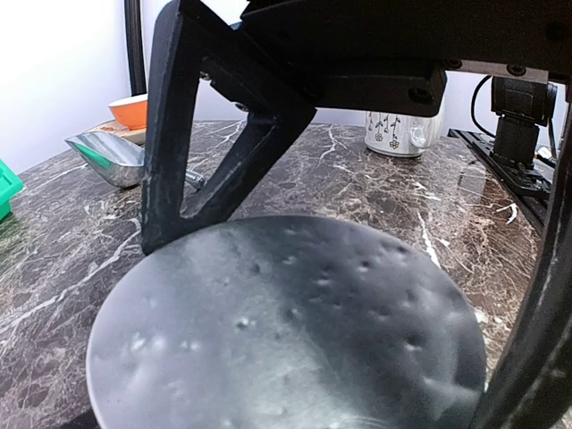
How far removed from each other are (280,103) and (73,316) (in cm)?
16.1

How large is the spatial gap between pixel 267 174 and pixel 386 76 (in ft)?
0.81

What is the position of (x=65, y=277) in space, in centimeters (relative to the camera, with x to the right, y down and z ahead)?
(-14.8, 4.3, 17.5)

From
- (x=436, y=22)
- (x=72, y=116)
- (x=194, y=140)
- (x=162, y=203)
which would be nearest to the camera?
(x=436, y=22)

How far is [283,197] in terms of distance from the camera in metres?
0.28

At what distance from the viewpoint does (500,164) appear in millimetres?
327

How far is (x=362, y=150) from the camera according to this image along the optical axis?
15.44 inches

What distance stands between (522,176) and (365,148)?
0.22 m

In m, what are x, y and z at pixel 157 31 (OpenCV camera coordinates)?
(-0.037, -0.056, 0.077)

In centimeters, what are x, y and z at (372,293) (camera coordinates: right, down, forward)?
(2.0, 1.7, 6.2)

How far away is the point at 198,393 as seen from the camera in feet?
0.14

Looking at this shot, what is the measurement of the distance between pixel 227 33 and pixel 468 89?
609 millimetres

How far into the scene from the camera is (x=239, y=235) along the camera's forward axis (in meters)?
0.08

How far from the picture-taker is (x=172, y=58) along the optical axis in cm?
7.1

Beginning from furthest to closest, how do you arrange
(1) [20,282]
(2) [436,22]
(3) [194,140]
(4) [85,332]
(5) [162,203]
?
(3) [194,140] > (1) [20,282] > (4) [85,332] > (5) [162,203] > (2) [436,22]

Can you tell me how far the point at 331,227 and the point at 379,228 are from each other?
152 mm

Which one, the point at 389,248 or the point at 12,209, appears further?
the point at 12,209

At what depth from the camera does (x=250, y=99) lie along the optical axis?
0.322ft

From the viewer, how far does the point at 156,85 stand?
0.07 m

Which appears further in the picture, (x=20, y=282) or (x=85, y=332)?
(x=20, y=282)

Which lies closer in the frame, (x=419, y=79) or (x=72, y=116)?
(x=419, y=79)

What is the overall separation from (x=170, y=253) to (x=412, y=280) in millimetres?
60

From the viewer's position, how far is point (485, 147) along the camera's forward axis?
400mm
